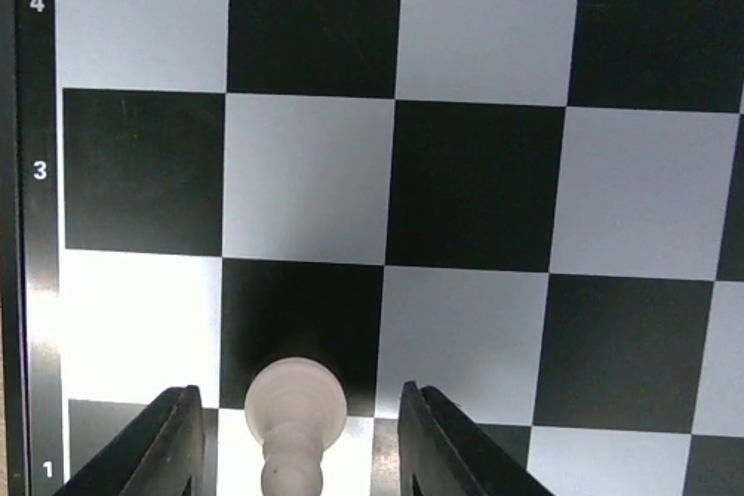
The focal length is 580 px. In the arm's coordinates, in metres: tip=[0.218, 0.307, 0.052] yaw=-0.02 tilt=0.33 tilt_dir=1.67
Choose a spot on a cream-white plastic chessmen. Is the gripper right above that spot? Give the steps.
Cream-white plastic chessmen: pixel (295, 404)
Where the gripper would land: (300, 411)
Offset right in the picture ≈ -0.001 m
Offset up in the picture ≈ -0.001 m
Picture right, in the arm's axes = (cos(yaw), sin(yaw)) = (cos(-0.02), sin(-0.02)) = (1.000, -0.020)
Picture up, in the arm's axes = (-sin(yaw), cos(yaw)) = (0.020, 1.000)
Move = offset right * picture right + offset up * picture up = -0.001 * (1.000, -0.020) + (-0.001) * (0.020, 1.000) = (-0.001, -0.001) m
New position = tip + move = (0.218, 0.307) + (-0.001, -0.001) = (0.217, 0.306) m
Distance to move = sqrt((-0.001)^2 + (-0.001)^2) = 0.001 m
Lined up (within 0.02 m)? 0.001 < 0.02, so yes
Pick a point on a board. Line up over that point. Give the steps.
Board: pixel (393, 120)
Where the gripper would land: (300, 411)
Offset right in the picture ≈ 0.017 m
Offset up in the picture ≈ 0.050 m
Picture right, in the arm's axes = (cos(yaw), sin(yaw)) = (cos(-0.02), sin(-0.02)) = (1.000, -0.020)
Picture up, in the arm's axes = (-sin(yaw), cos(yaw)) = (0.020, 1.000)
Move = offset right * picture right + offset up * picture up = 0.017 * (1.000, -0.020) + 0.050 * (0.020, 1.000) = (0.018, 0.050) m
New position = tip + move = (0.218, 0.307) + (0.018, 0.050) = (0.236, 0.357) m
Distance to move = sqrt(0.018^2 + 0.050^2) = 0.053 m
Lined up to begin with (within 0.02 m)? 0.053 >= 0.02, so no
